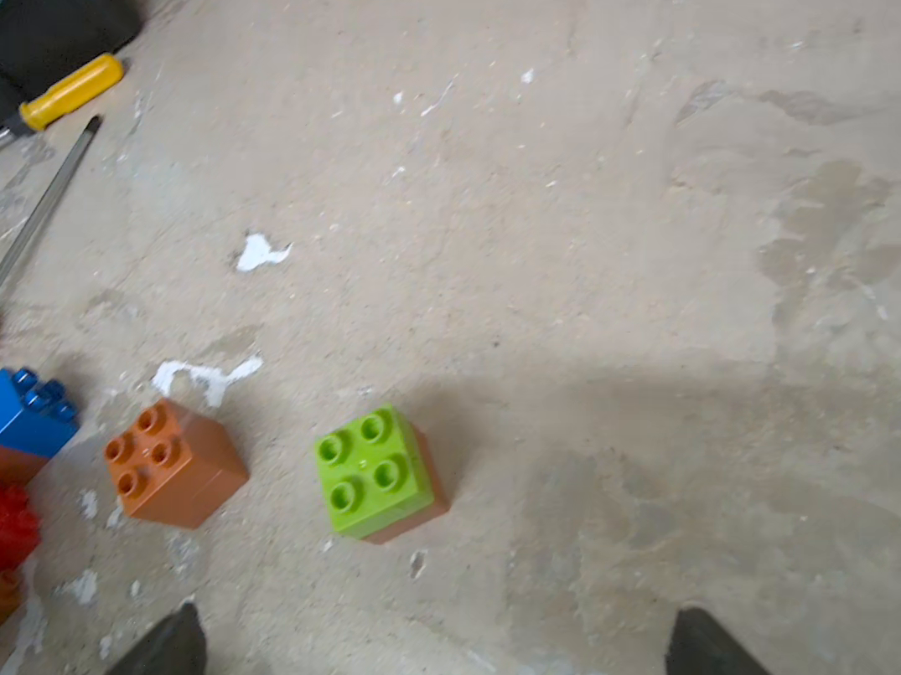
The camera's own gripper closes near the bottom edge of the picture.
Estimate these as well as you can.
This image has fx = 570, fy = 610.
If you want to line up with the orange brick, is it a left or a right move? Left.
if the hand moves 20 centimetres straight ahead, does it still fall short of the orange brick No.
